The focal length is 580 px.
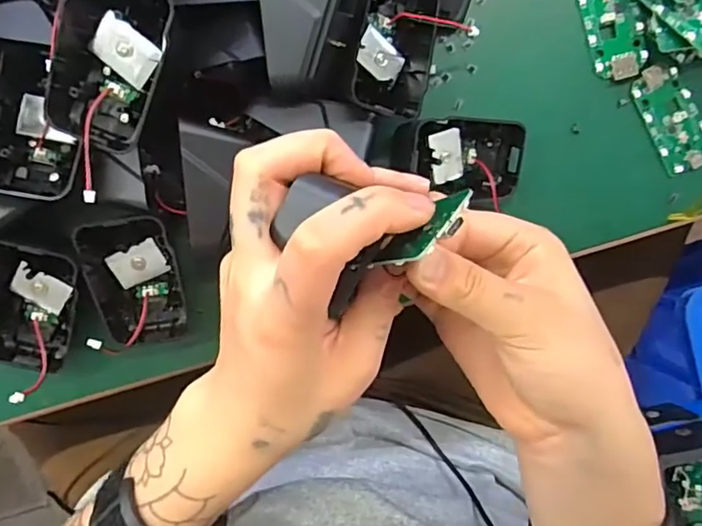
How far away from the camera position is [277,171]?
0.202 meters

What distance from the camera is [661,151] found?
12.93 inches

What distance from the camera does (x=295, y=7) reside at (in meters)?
0.250

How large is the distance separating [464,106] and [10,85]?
22.7cm

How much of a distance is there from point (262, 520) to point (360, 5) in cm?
28.4

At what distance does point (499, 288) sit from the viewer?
0.219 m

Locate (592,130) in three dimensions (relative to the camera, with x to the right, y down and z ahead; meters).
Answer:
(0.138, -0.076, 0.326)

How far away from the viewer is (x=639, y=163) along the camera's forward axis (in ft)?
1.085

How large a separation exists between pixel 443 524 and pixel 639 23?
31.3 centimetres

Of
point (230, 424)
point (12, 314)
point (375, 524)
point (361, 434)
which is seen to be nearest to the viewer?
point (230, 424)

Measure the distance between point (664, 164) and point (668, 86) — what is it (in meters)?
0.044

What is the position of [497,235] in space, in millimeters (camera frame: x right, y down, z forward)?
(61, -12, 238)

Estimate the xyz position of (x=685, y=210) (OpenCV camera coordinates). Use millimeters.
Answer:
(196, -30, 332)

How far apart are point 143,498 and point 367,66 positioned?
0.229 meters

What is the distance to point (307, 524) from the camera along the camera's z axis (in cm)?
33.7

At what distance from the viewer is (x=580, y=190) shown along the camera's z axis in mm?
329

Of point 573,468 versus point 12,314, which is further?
point 12,314

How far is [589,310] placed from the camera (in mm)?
237

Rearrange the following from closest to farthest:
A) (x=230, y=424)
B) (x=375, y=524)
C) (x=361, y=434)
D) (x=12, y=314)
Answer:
1. (x=230, y=424)
2. (x=12, y=314)
3. (x=375, y=524)
4. (x=361, y=434)

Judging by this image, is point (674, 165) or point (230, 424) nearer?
point (230, 424)

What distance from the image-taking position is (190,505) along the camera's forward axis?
0.256 metres

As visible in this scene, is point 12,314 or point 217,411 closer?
point 217,411

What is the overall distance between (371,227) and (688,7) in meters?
0.249
